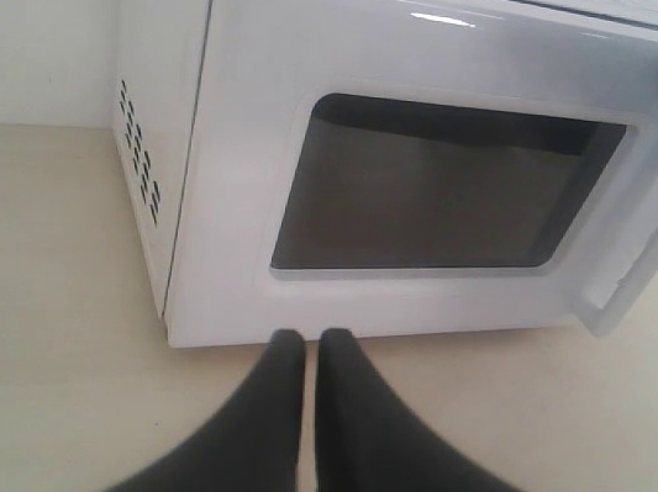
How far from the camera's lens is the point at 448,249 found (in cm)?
41.0

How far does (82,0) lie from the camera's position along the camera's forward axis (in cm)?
51.3

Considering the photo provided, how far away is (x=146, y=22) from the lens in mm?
409

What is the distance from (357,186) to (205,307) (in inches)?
4.42

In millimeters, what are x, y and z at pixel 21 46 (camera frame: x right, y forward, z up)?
(-264, 519, 172)

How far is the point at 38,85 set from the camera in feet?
1.787

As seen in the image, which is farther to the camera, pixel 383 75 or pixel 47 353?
pixel 47 353

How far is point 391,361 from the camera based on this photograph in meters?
0.433

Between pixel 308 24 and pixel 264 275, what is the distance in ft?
0.489

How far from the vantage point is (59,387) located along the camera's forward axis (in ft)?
1.130

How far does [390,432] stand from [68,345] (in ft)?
1.078

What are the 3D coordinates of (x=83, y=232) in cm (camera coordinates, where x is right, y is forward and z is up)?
(-18.5, 45.6, 1.0)

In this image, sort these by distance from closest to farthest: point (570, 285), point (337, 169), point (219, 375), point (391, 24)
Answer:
point (391, 24), point (337, 169), point (219, 375), point (570, 285)

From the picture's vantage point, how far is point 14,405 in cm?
32.9

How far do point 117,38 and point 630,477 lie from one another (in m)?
0.516

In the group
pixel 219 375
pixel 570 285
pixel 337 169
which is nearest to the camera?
pixel 337 169

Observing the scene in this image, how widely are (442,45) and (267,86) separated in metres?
0.089

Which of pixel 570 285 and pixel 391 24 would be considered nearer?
pixel 391 24

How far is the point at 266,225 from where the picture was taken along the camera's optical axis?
1.095 feet

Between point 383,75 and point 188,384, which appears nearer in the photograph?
point 383,75

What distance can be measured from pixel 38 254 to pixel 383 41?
28.9cm

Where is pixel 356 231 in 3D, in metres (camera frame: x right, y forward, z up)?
(0.016, 0.368, 0.009)

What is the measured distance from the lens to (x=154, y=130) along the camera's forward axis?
389mm
